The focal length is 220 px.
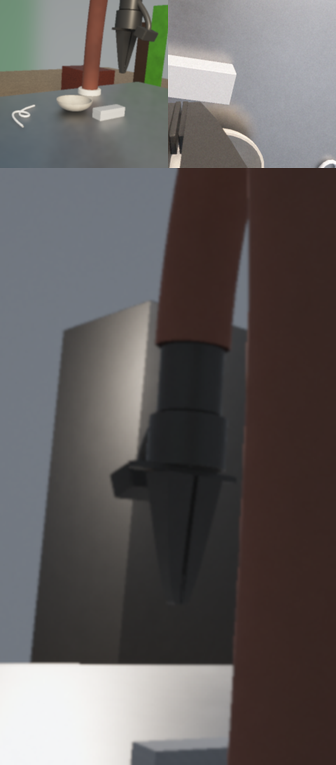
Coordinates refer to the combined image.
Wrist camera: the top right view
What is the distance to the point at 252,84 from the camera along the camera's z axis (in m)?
0.251

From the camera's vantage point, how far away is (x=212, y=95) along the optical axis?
0.214m

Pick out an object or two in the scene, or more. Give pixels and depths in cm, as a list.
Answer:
- block (185,78): 20.1 cm

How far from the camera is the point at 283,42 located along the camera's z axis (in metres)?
0.238

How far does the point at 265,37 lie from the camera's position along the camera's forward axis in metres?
0.231

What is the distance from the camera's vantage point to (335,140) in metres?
0.310
